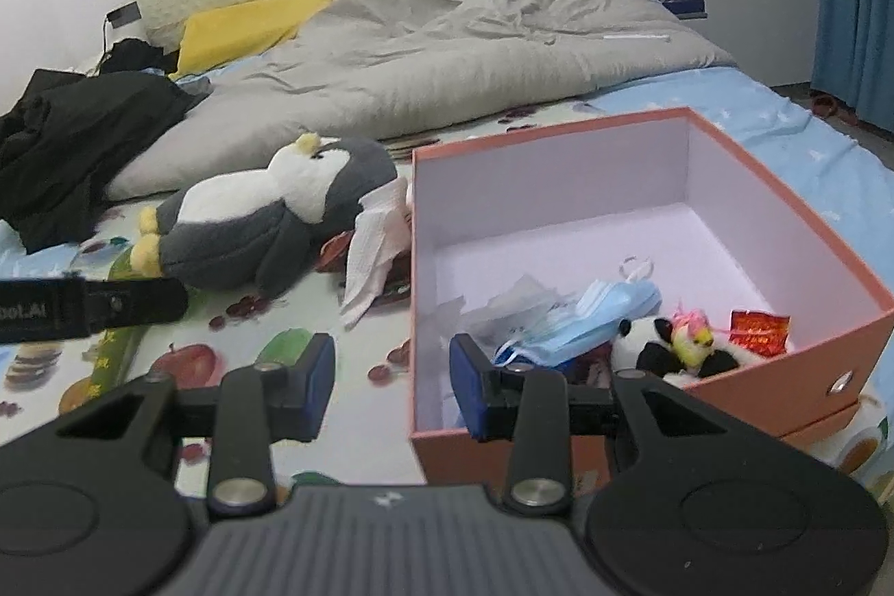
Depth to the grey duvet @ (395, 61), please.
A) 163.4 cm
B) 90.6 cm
B
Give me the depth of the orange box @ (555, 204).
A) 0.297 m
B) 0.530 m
B
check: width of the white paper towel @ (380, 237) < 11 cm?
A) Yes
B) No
A
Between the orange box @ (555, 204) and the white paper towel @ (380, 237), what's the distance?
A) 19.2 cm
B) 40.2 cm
A
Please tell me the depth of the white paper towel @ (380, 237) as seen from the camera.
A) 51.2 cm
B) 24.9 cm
A
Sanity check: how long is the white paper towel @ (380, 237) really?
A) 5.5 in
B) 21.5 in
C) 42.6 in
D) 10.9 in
A
